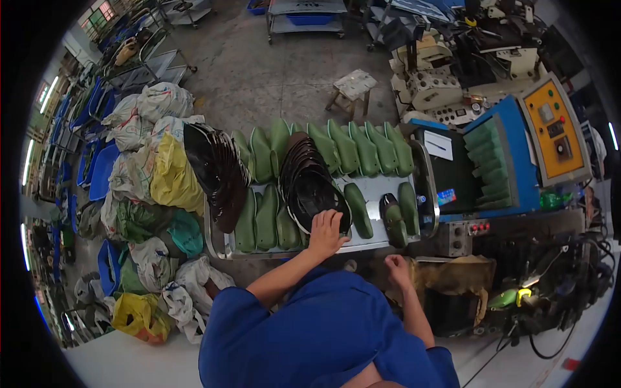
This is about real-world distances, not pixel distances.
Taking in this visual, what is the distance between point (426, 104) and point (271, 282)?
1511 mm

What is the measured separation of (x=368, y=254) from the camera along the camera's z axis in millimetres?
1680

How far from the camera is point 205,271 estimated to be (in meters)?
1.162

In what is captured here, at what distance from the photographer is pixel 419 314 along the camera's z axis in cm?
47.1

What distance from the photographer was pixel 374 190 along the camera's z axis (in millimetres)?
887

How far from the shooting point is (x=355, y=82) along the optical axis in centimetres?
135.2

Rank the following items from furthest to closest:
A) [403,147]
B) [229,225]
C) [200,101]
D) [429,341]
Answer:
1. [200,101]
2. [403,147]
3. [229,225]
4. [429,341]

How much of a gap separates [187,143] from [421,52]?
1547 millimetres

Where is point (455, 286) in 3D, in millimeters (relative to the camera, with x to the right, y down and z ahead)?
(692, 479, 806)

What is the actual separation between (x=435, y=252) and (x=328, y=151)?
2.955ft

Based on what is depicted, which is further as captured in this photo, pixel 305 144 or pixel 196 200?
pixel 196 200

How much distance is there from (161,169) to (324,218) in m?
1.040

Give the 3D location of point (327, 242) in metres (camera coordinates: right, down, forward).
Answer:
(0.009, 0.140, 0.594)

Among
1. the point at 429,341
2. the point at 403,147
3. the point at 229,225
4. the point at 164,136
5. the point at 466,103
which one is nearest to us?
the point at 429,341

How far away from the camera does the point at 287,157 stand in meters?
0.640

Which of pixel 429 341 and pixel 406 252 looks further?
pixel 406 252

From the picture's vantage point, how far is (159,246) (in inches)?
48.71

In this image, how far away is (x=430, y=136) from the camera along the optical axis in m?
1.049

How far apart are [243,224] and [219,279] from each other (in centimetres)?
86.6

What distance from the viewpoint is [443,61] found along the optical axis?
1.071 m

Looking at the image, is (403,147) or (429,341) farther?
(403,147)

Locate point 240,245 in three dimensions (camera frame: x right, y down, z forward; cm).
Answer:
(-31.1, 18.3, 67.5)

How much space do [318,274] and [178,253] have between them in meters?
1.375
